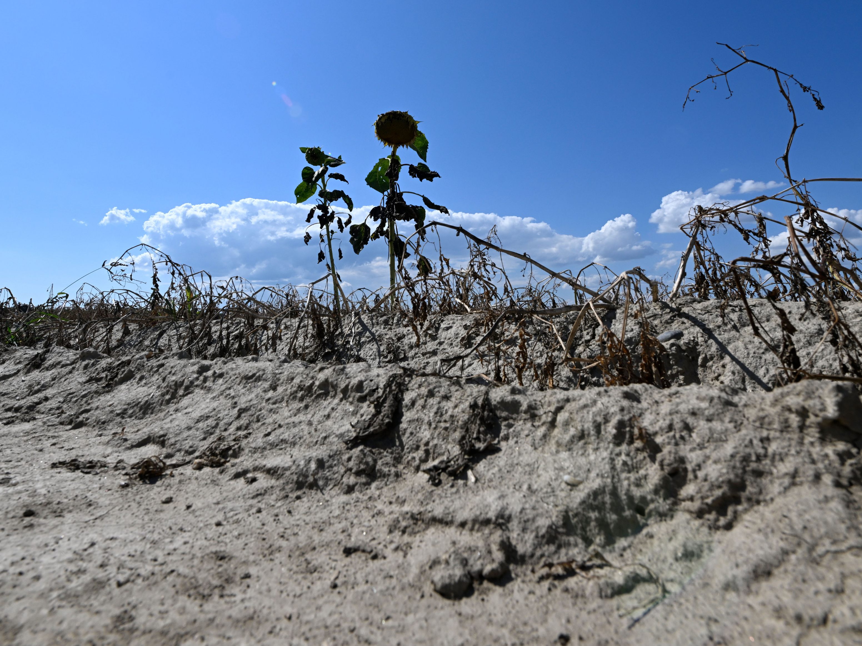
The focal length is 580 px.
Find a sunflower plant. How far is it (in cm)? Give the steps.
Position in the image: (393, 194)
Edges: (393, 297), (403, 113)
Size in pixels = √((403 − 393)² + (297 − 113)²) = 184 px
Physical size ≈ 110.0 cm
Depth = focal length × physical size / size in pixels = 580 × 110.0 / 184 = 346.7 cm
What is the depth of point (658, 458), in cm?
134.4
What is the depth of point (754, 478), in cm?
127.0
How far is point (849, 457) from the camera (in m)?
1.258
